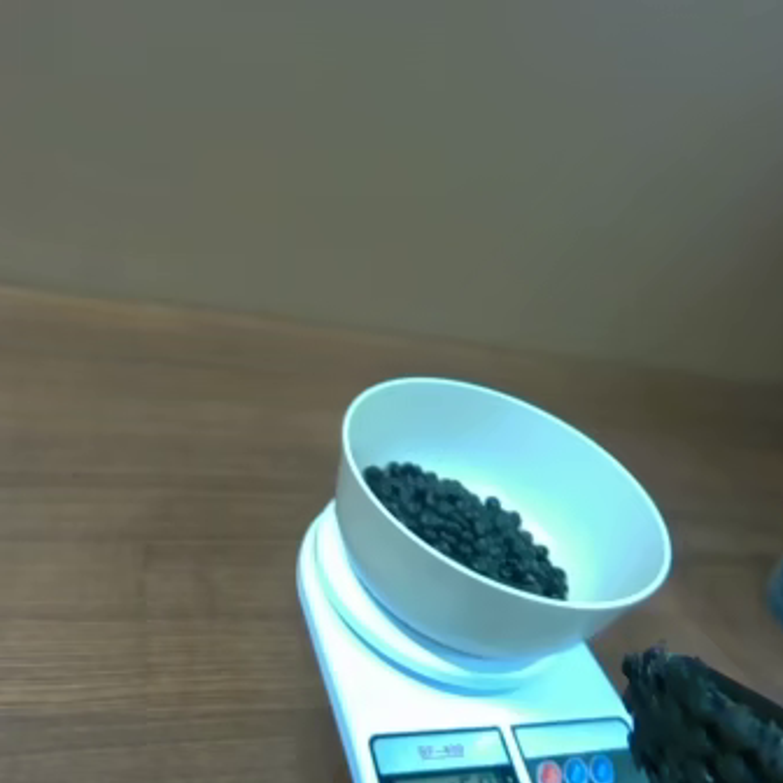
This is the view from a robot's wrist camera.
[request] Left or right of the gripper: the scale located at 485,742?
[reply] right
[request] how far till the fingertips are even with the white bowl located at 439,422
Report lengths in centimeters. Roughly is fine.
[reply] 32 centimeters
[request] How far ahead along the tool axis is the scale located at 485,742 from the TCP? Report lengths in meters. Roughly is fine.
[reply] 0.17 meters
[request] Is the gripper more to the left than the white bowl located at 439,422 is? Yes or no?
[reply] yes
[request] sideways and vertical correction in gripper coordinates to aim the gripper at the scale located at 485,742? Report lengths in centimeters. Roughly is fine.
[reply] 8 centimeters to the right; 21 centimeters down
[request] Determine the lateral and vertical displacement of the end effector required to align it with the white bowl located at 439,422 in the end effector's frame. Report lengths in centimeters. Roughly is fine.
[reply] 8 centimeters to the right; 12 centimeters down
